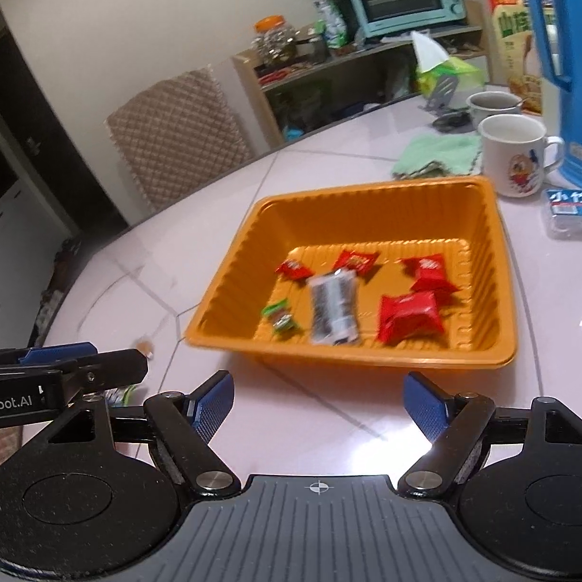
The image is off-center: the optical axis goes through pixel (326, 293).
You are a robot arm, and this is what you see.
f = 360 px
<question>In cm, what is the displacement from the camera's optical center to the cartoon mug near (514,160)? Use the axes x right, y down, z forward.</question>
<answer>[21.8, -14.7, 33.8]</answer>
